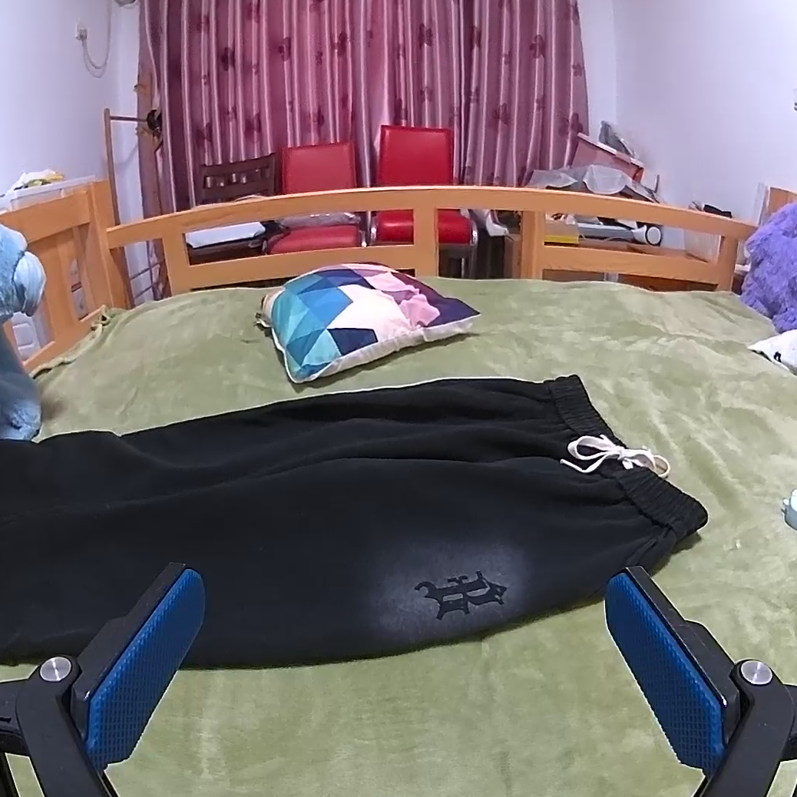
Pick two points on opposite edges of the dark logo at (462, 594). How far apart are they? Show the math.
Actual size ≈ 6.3 cm
Edge pixels: (433, 600), (506, 586)
Apparent size = √((506 − 433)² + (600 − 586)²) = 74 px
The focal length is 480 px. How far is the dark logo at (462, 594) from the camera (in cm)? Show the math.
Depth = focal length × actual size / apparent size = 480 × 6.3 / 74 = 40.9 cm
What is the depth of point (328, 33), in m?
1.725
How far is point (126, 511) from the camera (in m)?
0.435
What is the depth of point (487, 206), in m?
1.059
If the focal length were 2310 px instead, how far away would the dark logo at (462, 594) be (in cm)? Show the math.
Depth = focal length × actual size / apparent size = 2310 × 6.3 / 74 = 196.7 cm
